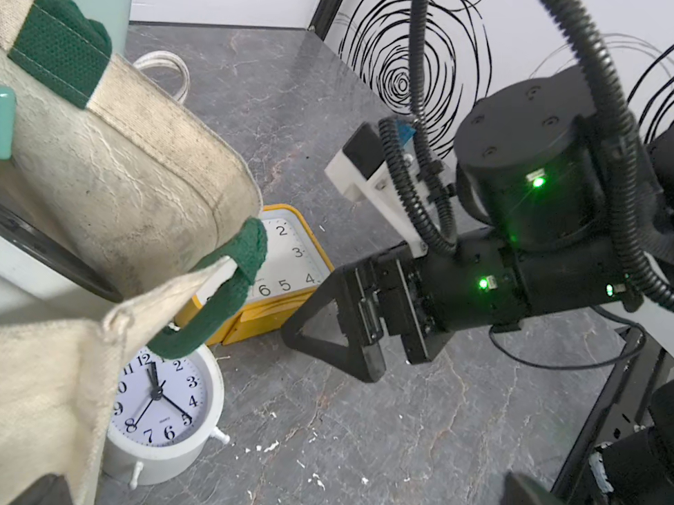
> A point one quarter of the way from the yellow clock at pixel [297, 265] toward the white clock at pixel [168, 391] lies on which side of the yellow clock at pixel [297, 265], left or right?
Left.
> If a wiper moved leftward across the whole photo, which would it pass later, the yellow clock at pixel [297, 265] or the white clock at pixel [168, 391]?
The white clock.
